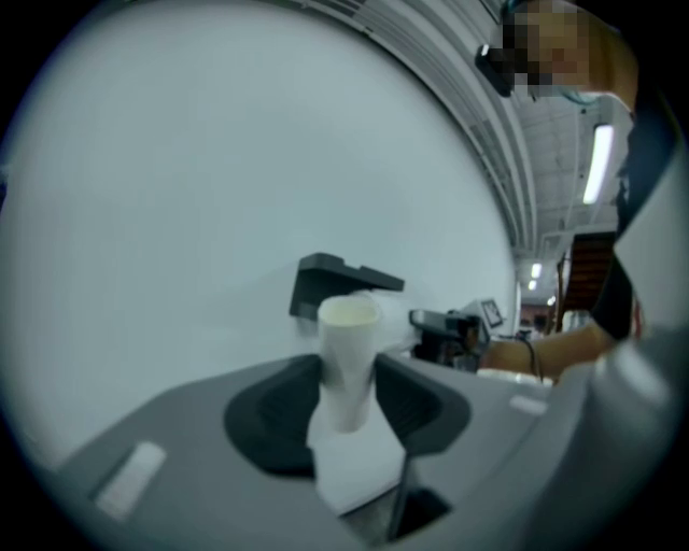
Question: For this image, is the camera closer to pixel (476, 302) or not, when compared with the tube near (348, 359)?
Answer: No

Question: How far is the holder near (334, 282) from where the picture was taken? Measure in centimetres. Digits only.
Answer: 30.1

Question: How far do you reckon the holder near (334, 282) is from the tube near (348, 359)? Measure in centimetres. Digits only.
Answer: 22.2

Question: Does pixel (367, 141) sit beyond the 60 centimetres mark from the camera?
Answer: No

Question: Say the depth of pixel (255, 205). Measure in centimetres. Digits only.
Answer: 23.2

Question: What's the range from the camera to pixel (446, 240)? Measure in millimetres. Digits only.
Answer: 556

